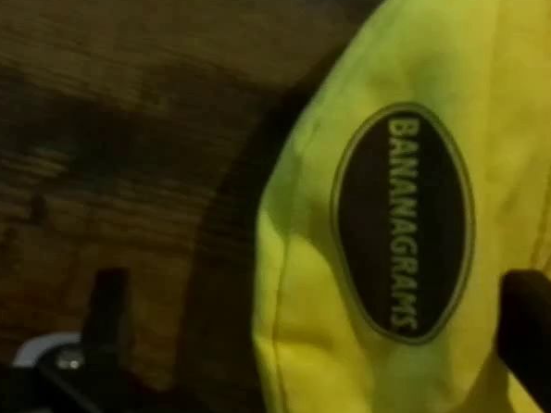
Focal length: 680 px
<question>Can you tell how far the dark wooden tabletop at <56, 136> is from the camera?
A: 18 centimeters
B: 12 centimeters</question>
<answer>A</answer>
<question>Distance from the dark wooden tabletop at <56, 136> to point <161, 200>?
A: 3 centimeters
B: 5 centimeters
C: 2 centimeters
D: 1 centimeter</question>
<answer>A</answer>
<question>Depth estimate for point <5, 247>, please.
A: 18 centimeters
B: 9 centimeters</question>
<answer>A</answer>
